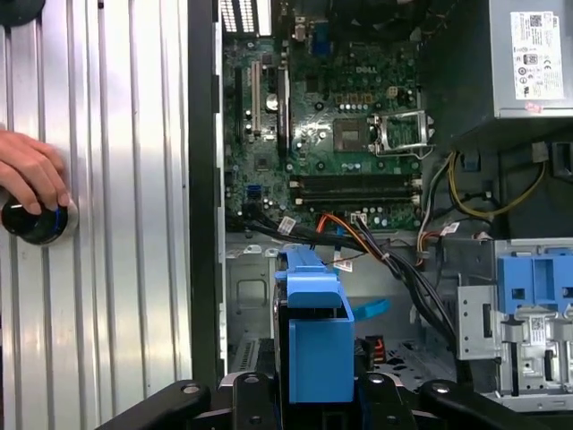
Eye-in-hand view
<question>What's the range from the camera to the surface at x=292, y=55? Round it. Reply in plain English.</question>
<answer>45 cm, roughly.</answer>
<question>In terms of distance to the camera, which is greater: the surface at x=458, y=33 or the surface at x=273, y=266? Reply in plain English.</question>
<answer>Probably the surface at x=273, y=266.</answer>
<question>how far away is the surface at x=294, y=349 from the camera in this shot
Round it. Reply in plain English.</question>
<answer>11 cm from the camera.</answer>
